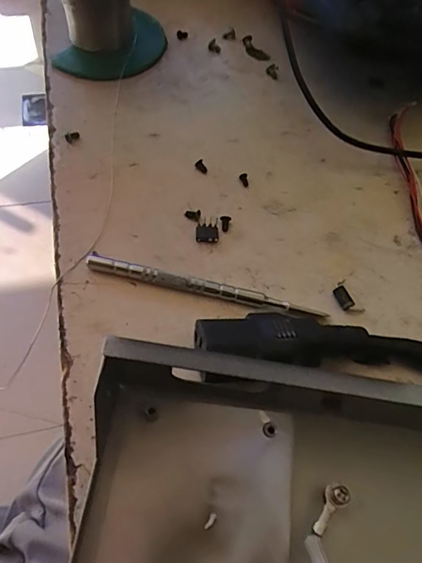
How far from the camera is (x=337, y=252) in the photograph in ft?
0.623

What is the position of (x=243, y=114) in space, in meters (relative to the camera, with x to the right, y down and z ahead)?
(0.017, -0.087, 0.226)

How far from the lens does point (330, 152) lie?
220 millimetres

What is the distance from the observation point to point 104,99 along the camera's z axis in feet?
0.710

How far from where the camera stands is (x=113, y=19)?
228 millimetres

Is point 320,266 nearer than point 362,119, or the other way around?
point 320,266

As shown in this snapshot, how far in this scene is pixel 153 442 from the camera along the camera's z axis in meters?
0.144

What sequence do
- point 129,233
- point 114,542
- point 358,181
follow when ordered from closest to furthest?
point 114,542
point 129,233
point 358,181

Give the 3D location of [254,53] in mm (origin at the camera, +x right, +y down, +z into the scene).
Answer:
(25, -131, 250)

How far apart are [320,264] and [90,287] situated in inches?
3.77

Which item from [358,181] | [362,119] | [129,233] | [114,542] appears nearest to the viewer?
[114,542]

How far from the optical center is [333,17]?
7.91 inches

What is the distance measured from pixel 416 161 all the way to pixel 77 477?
20.5 centimetres

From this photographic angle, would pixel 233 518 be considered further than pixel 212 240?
No

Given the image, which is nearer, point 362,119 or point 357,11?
point 357,11

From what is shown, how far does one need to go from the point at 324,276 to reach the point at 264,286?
2.7cm

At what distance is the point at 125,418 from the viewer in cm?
14.6

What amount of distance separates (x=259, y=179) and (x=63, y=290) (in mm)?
102

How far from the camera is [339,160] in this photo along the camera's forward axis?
21.8 centimetres

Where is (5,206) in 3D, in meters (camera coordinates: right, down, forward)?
(-0.481, -0.176, 1.016)

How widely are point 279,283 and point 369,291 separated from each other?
38mm

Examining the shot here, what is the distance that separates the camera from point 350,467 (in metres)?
0.141

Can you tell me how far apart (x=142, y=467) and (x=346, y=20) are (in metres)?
0.205
